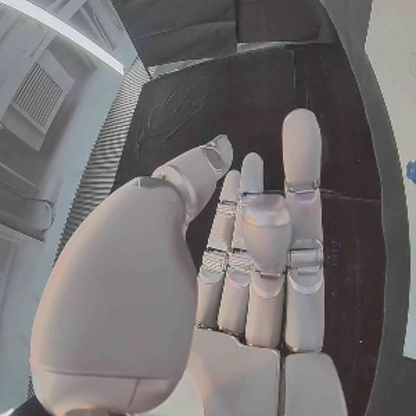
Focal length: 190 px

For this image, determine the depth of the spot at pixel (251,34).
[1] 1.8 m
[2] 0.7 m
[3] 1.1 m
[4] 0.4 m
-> 3
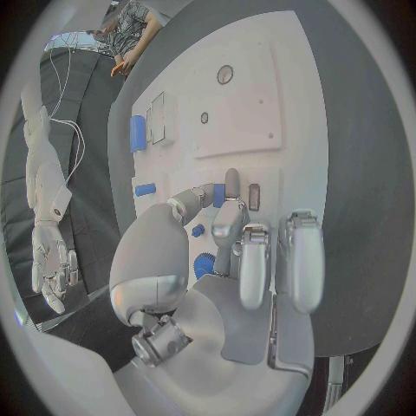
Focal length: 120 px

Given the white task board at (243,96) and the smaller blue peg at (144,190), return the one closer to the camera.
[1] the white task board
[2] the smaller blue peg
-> 1
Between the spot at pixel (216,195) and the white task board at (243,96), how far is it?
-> 0.1 m
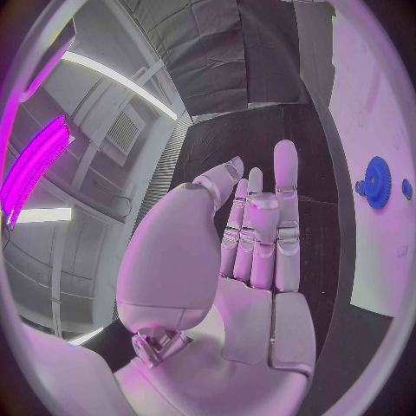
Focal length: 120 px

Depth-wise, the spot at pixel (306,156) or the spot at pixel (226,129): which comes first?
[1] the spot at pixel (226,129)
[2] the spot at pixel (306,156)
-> 2
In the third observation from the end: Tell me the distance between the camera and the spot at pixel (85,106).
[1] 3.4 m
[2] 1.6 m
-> 2
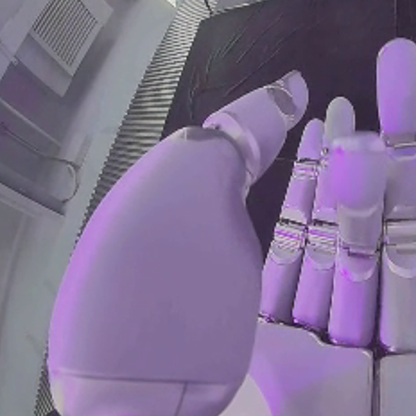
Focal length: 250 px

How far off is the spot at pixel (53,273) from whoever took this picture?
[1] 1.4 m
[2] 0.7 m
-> 1
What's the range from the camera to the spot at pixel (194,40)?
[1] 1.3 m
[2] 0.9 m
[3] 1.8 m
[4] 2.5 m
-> 1
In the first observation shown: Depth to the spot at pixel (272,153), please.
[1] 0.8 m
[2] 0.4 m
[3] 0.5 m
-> 1
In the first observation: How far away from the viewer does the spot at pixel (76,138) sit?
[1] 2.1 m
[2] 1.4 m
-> 2
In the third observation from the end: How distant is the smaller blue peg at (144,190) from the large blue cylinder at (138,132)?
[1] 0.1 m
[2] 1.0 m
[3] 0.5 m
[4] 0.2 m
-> 1
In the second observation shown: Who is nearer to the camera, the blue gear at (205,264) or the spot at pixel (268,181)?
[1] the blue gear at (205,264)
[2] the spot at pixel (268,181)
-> 2
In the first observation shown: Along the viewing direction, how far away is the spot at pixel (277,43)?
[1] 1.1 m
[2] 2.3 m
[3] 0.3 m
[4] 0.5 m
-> 1
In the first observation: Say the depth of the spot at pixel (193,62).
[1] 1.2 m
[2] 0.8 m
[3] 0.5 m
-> 1
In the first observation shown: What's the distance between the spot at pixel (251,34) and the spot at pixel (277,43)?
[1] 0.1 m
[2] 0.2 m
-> 2
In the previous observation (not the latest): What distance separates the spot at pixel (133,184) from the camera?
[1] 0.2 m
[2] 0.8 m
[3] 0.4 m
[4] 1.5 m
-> 4
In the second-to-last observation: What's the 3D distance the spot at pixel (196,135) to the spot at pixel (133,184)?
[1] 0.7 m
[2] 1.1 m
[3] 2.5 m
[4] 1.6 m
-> 2
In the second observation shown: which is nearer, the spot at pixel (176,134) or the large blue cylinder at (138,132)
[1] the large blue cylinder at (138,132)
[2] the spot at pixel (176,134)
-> 2
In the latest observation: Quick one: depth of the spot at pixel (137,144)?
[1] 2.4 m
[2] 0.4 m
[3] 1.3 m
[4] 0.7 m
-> 3
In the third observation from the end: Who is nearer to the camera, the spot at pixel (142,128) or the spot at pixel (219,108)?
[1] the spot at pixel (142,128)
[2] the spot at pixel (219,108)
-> 2
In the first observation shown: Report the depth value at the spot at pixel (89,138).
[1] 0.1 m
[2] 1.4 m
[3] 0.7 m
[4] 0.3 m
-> 2
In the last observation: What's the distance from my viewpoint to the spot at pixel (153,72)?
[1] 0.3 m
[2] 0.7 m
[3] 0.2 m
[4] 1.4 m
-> 4
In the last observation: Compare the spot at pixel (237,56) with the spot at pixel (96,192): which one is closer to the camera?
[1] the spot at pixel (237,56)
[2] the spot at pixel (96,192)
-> 1
